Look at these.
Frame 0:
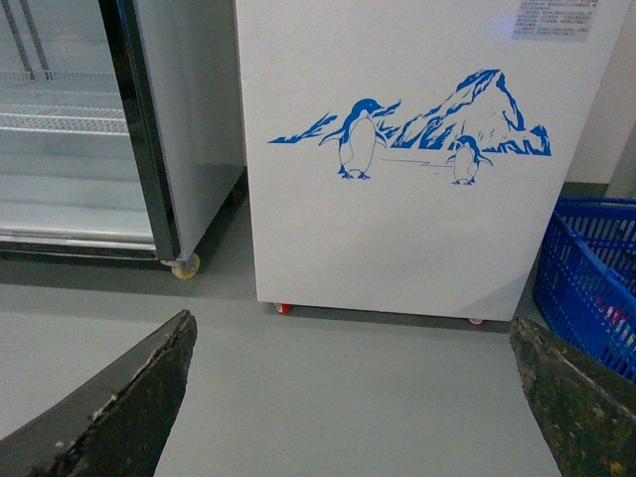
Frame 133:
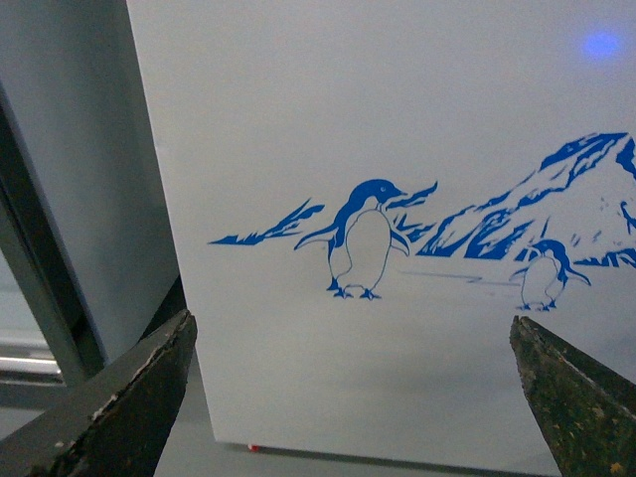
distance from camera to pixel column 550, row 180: 28.0 cm
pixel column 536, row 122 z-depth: 26.2 cm
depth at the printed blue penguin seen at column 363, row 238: 31.0 cm
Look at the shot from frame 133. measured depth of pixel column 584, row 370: 7.7 cm
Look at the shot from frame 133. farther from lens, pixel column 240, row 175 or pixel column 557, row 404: pixel column 240, row 175
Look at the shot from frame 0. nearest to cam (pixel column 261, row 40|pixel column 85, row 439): pixel column 85, row 439
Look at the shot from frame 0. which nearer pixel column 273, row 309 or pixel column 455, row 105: pixel column 455, row 105
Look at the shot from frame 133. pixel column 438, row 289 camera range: 32.9 cm
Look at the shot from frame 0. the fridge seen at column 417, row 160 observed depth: 61.2 cm
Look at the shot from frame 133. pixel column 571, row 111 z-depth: 25.7 cm
